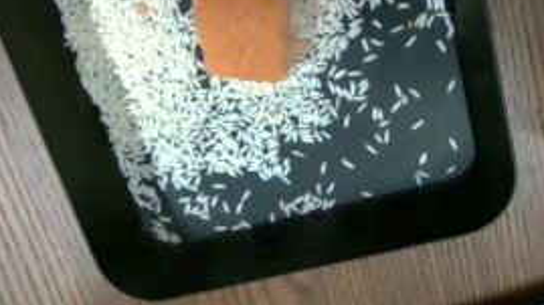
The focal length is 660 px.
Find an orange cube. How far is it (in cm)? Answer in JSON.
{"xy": [241, 15], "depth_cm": 26.4}
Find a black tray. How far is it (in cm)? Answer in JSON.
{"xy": [154, 269], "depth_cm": 31.5}
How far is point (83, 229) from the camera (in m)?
0.291
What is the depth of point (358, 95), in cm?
29.8
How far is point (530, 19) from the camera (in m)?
0.286
